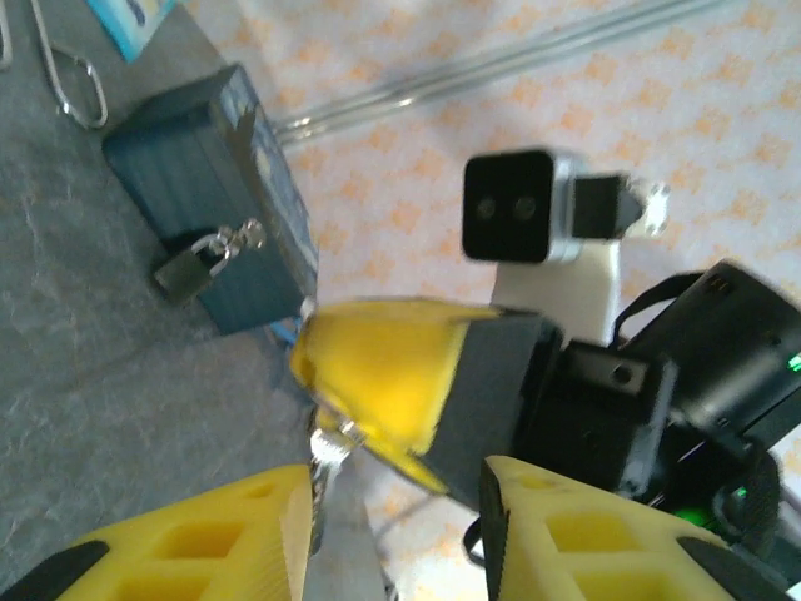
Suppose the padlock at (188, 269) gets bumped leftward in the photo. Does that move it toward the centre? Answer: no
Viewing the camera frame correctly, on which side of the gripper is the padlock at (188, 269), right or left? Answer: left
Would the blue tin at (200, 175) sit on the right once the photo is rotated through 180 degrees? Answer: yes
